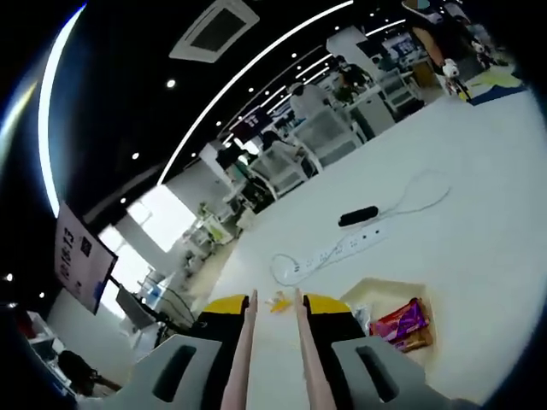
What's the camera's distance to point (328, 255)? I'd estimate 42.9 cm.
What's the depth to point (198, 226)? It's 419.7 cm away.
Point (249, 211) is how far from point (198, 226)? That's roughly 363.1 cm.
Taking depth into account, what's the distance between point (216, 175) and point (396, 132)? My estimate is 599.8 cm.
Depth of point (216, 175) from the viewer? The depth is 594.5 cm.
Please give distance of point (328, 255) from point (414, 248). Around 21.5 cm.
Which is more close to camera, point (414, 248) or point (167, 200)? It's point (414, 248).
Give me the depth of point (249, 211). I'd estimate 106.0 cm.
